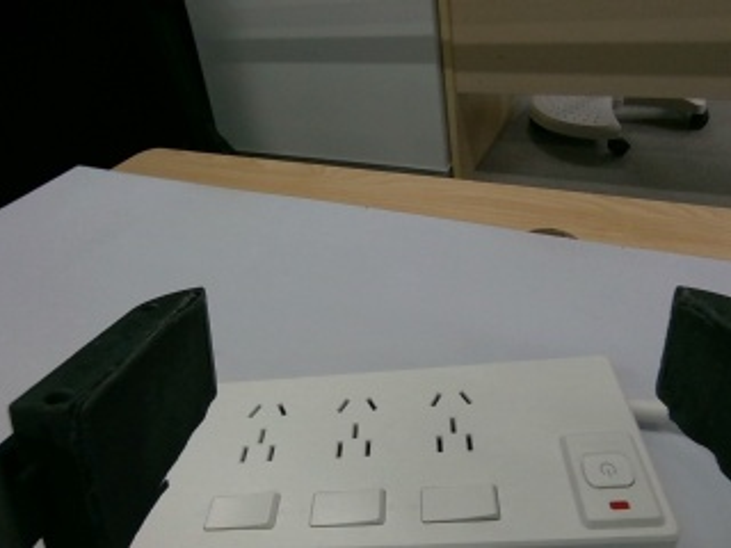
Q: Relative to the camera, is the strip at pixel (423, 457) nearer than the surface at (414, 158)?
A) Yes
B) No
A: A
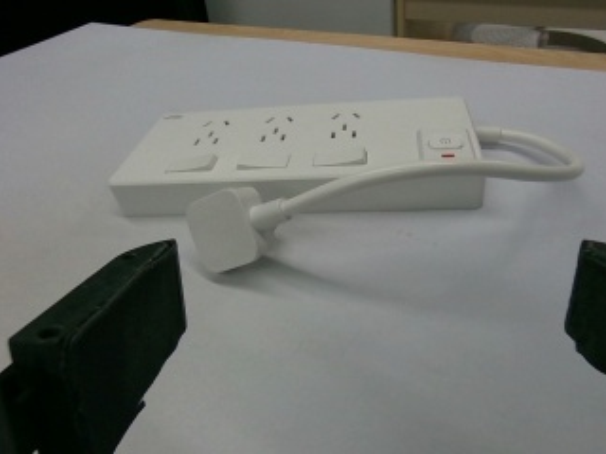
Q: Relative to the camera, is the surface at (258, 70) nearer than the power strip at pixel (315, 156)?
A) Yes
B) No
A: B
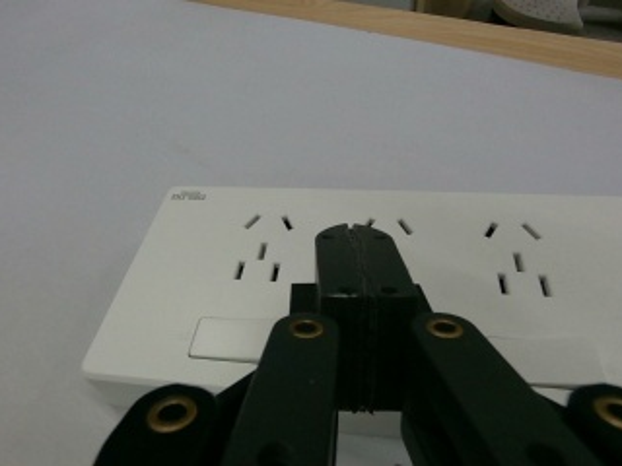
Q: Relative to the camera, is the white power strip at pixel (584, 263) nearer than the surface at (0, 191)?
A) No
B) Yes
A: B
